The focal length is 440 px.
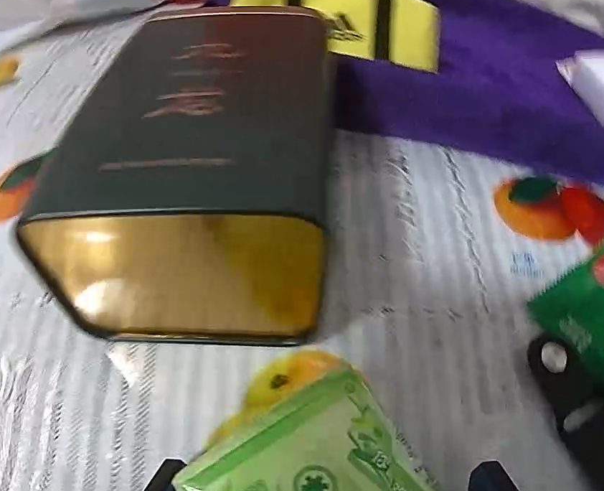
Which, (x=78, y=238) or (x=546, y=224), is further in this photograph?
(x=546, y=224)

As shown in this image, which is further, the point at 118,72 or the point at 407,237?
the point at 407,237

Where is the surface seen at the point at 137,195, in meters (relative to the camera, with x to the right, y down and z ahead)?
(-0.036, -0.012, 0.092)

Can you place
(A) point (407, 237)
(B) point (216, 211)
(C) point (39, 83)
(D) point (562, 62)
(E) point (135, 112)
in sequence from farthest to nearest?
1. (D) point (562, 62)
2. (C) point (39, 83)
3. (A) point (407, 237)
4. (E) point (135, 112)
5. (B) point (216, 211)

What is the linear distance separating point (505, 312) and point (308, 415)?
9.5cm

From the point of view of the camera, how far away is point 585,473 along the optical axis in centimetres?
11.0

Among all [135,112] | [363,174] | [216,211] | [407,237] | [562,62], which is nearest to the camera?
[216,211]

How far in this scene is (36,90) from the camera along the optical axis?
0.800 ft

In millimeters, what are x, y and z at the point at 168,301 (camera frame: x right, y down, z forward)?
(-37, 14, 118)

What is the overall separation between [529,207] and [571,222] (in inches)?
0.93

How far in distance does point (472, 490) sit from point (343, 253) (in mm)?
95

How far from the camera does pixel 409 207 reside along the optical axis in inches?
7.06

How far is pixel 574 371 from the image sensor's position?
0.130 m

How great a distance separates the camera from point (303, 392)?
98 millimetres

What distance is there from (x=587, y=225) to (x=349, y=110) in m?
0.127

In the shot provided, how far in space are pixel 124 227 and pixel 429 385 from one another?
0.101 metres

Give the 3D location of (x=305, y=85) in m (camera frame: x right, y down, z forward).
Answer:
(0.000, -0.047, 0.122)

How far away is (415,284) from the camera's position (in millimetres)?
155

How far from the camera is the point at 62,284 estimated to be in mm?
112

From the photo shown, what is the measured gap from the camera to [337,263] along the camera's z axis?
0.159m

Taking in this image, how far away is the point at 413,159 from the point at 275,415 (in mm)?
143

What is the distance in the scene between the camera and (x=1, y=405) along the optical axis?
0.119 metres

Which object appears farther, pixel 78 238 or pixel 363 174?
pixel 363 174
